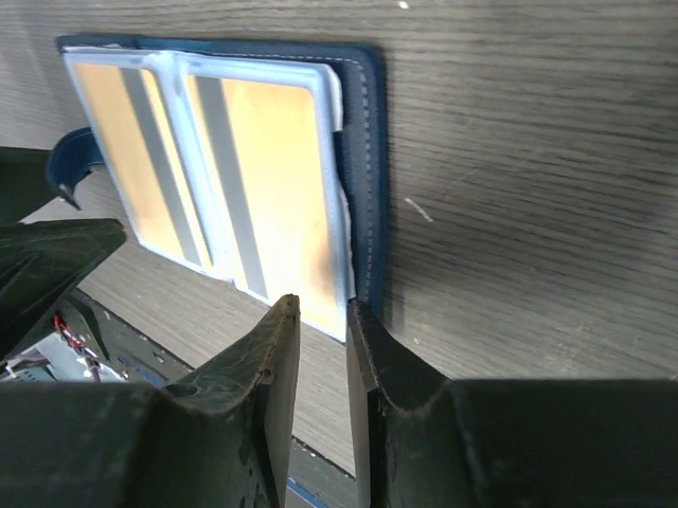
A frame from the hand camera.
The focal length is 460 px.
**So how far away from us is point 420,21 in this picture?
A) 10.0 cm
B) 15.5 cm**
A

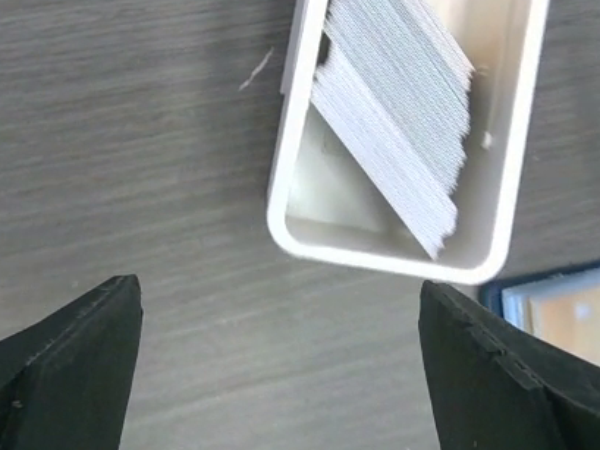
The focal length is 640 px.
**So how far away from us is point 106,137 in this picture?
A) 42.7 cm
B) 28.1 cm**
B

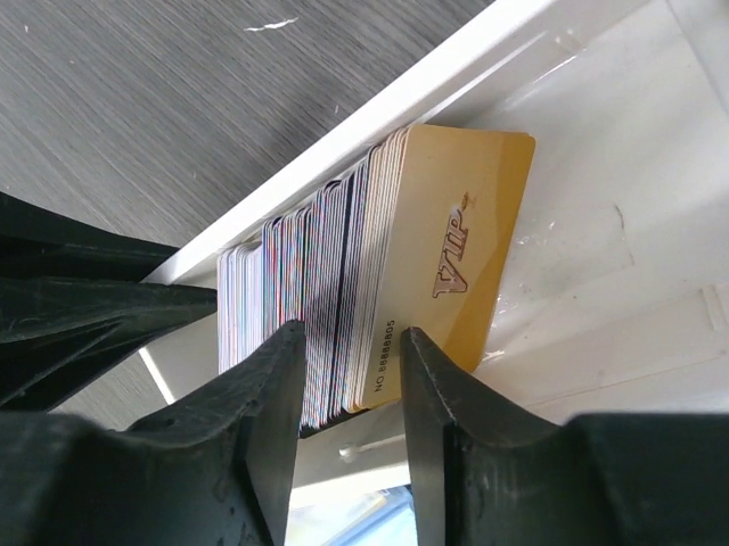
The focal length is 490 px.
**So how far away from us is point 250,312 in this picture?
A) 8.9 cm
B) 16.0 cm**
B

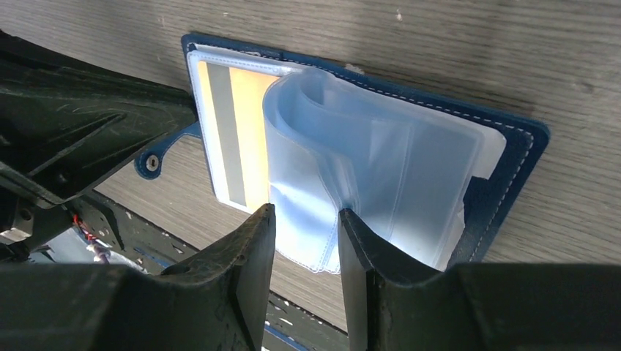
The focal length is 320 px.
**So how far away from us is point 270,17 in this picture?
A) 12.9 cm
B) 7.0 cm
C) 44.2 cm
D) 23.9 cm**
A

